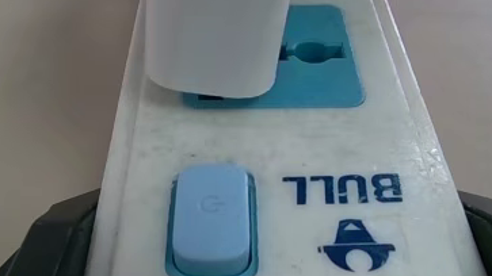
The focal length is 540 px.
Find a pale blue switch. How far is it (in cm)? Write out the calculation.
Position in the image: (210, 236)
Opposite edges: (172, 221), (250, 221)
Apparent size = 250 - 172 = 78 px
Actual size: about 1.1 cm
Distance from the camera = focal length * actual size / apparent size = 540 * 1.1 / 78 = 7.6 cm
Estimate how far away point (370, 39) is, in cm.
11.4
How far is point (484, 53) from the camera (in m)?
0.163
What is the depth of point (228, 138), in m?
0.095
